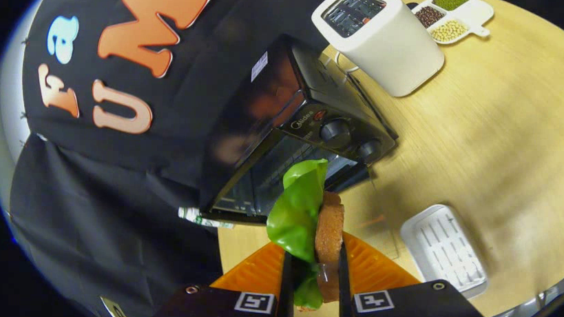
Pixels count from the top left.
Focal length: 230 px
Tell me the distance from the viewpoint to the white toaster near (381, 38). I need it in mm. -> 212
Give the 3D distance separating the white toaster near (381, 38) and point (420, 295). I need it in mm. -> 282
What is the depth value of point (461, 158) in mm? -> 229
